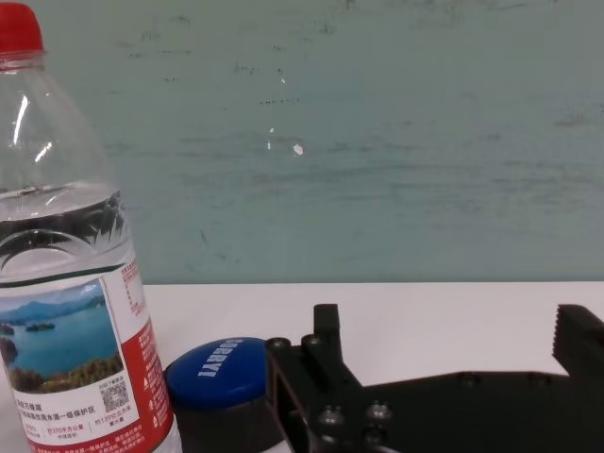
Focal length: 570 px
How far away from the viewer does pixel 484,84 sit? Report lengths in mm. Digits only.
436

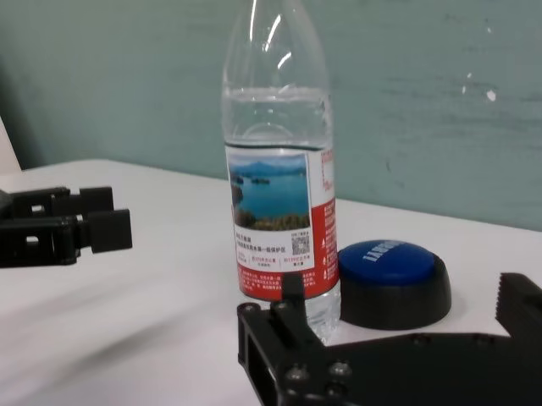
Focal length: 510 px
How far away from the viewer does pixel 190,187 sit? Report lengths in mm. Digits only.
730

